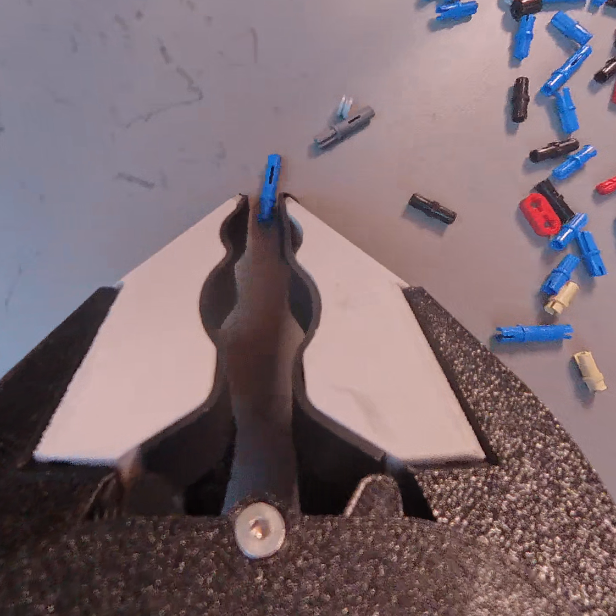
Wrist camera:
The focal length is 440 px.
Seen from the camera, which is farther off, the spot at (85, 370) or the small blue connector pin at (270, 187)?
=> The small blue connector pin at (270, 187)
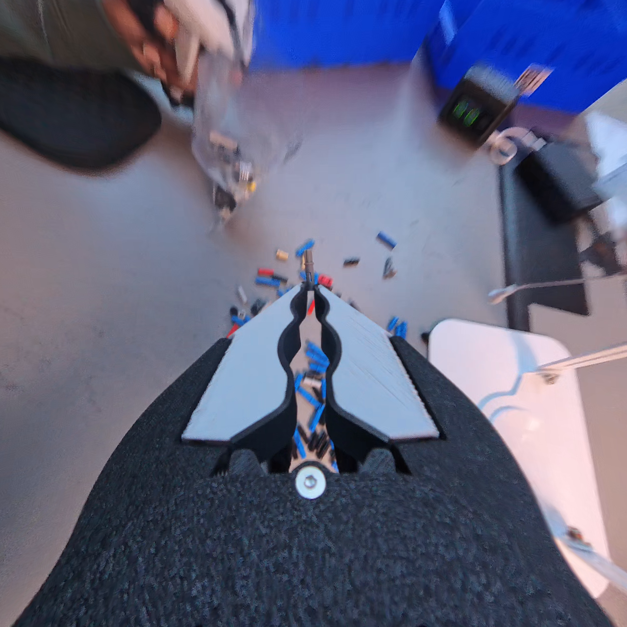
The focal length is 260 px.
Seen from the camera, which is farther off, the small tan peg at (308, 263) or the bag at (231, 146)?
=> The bag
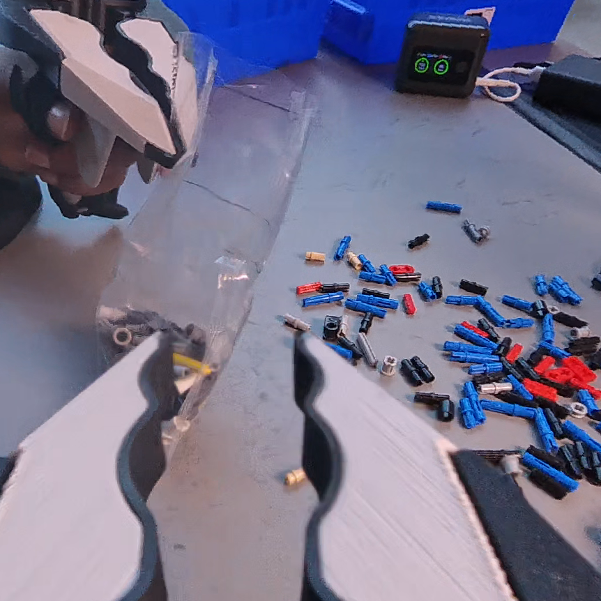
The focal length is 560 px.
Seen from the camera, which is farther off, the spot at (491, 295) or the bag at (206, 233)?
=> The spot at (491, 295)
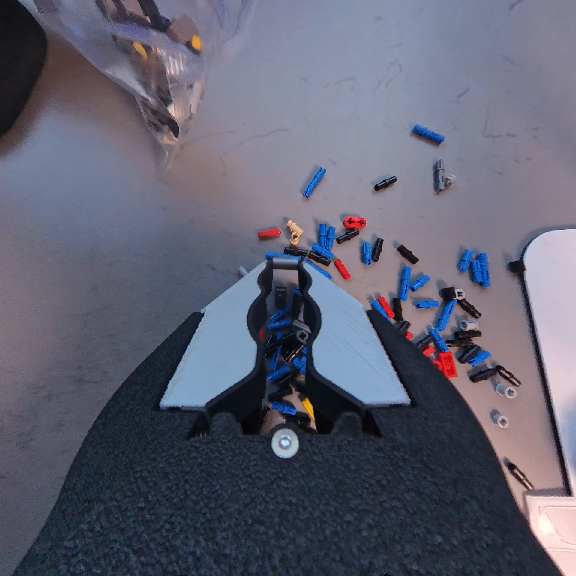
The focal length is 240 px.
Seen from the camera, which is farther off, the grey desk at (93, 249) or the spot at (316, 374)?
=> The grey desk at (93, 249)
